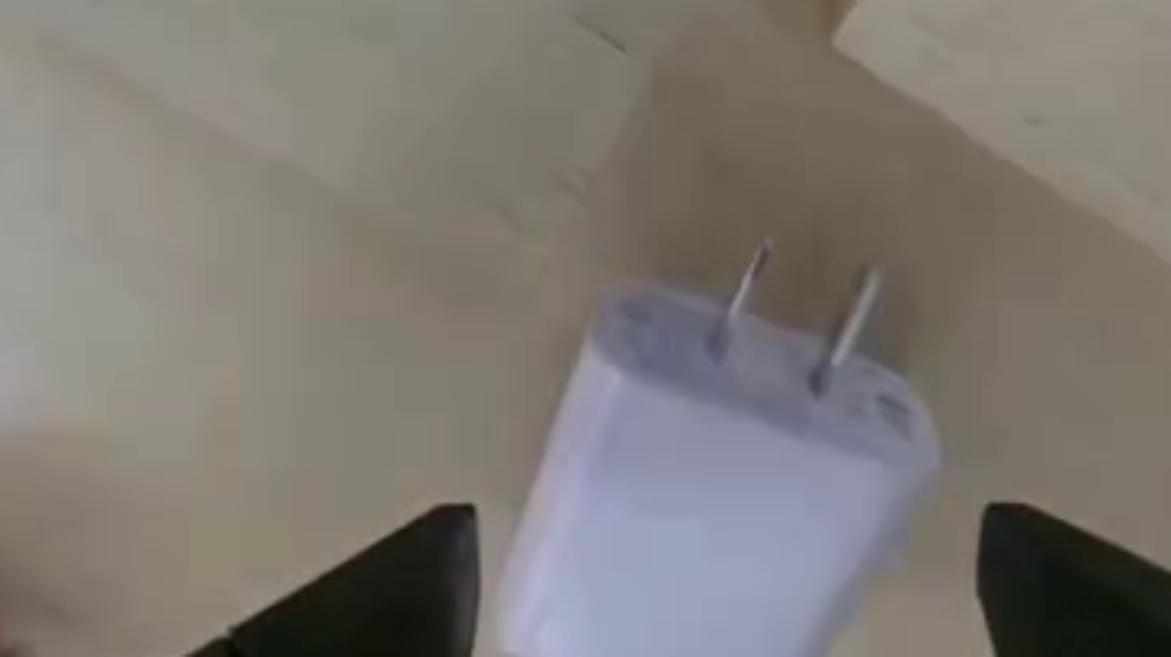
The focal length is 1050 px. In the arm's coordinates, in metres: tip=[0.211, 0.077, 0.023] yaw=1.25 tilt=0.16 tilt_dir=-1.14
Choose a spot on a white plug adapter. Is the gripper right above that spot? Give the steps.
White plug adapter: at (717, 495)
Going straight down, the gripper lands at: (747, 547)
Error right in the image ≈ -0.003 m
Error up in the image ≈ 0.009 m
Image right, in the arm's axes = (cos(yaw), sin(yaw)) = (cos(1.25), sin(1.25)) = (0.315, 0.949)
Image up, in the arm's axes = (-sin(yaw), cos(yaw)) = (-0.949, 0.315)
Move = error right × image right + error up × image up = -0.003 × (0.315, 0.949) + 0.009 × (-0.949, 0.315) = (-0.009, 0.000) m
New position = tip + move = (0.211, 0.077) + (-0.009, 0.000) = (0.202, 0.077) m
Distance to move = √((-0.009)² + 0.000²) = 0.009 m
Lined up (within 0.02 m)? 0.009 < 0.02, so yes
